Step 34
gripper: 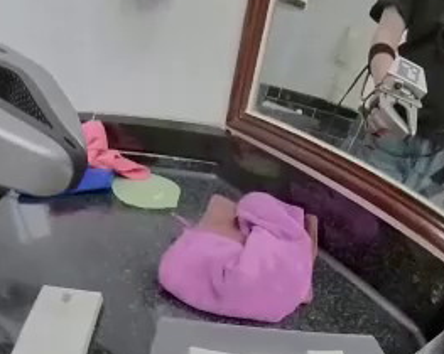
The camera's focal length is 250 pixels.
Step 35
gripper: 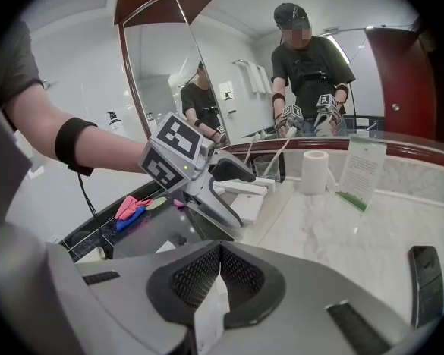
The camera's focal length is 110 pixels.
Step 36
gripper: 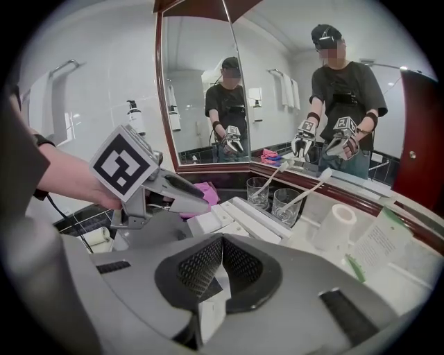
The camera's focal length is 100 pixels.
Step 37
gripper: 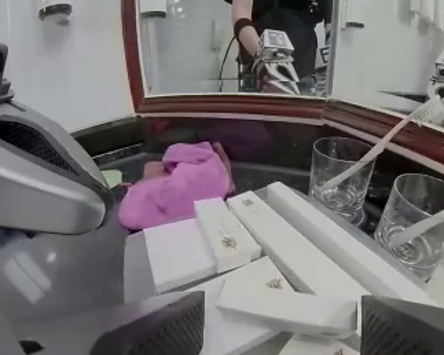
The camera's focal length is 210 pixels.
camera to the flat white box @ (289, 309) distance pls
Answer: about 9.2 centimeters
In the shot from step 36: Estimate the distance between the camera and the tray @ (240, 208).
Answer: about 28.8 centimeters
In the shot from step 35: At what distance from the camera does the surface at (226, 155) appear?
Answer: about 23.0 centimeters
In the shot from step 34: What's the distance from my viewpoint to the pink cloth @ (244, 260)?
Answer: about 23.3 centimeters
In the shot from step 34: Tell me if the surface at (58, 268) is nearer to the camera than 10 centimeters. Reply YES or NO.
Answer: NO
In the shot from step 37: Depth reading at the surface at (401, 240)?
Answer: about 14.2 centimeters
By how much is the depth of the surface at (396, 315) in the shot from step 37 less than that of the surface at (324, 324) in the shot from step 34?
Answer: 17.8 centimeters
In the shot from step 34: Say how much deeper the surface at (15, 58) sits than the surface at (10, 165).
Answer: about 4.0 centimeters
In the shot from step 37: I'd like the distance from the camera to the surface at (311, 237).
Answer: about 14.9 centimeters
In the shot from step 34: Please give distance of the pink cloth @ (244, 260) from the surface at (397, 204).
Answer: about 17.6 centimeters
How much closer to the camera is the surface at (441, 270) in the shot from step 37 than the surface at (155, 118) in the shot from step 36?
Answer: 27.6 centimeters
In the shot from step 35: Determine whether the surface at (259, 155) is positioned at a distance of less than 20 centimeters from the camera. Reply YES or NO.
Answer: NO
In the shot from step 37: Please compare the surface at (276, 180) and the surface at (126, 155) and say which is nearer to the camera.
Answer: the surface at (276, 180)
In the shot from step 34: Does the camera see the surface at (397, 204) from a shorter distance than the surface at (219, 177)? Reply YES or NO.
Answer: YES
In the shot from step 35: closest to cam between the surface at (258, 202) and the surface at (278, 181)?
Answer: the surface at (258, 202)
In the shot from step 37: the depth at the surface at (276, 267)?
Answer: about 14.1 centimeters
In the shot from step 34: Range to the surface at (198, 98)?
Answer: about 41.4 centimeters
